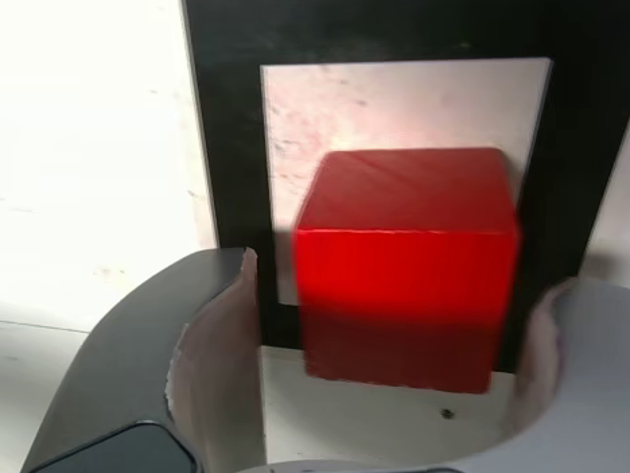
the red cube span across: 0.040 meters.
the red cube observed depth: 0.097 meters.
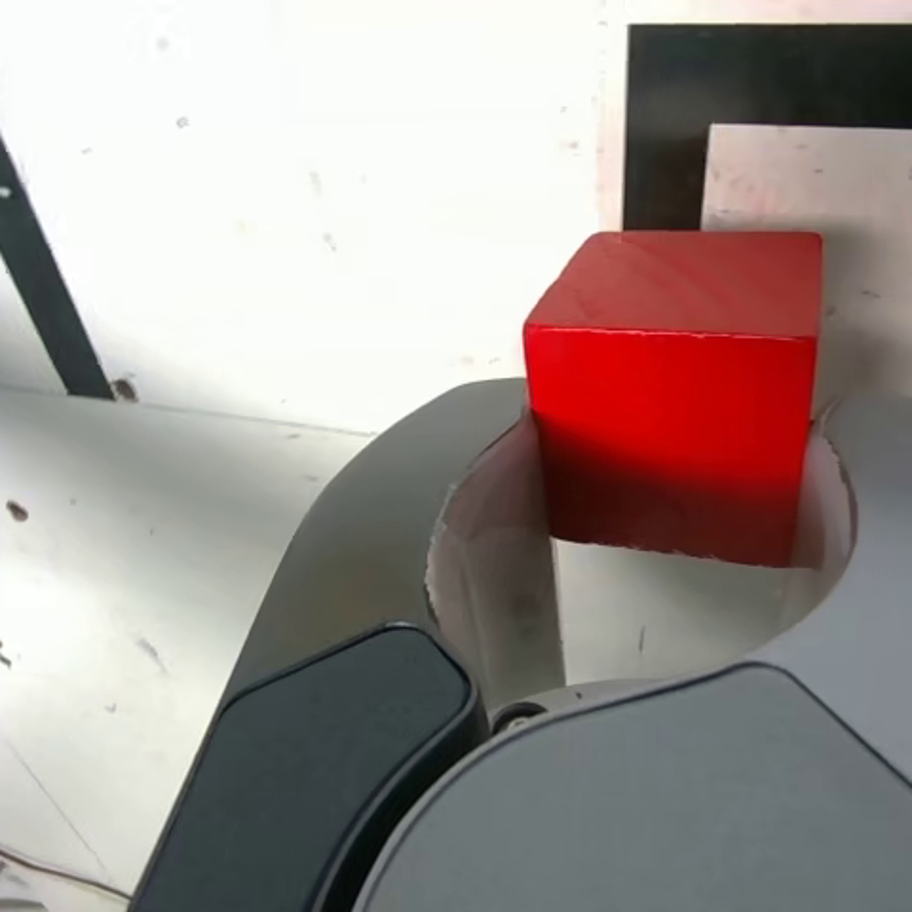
the red cube observed depth: 0.100 meters.
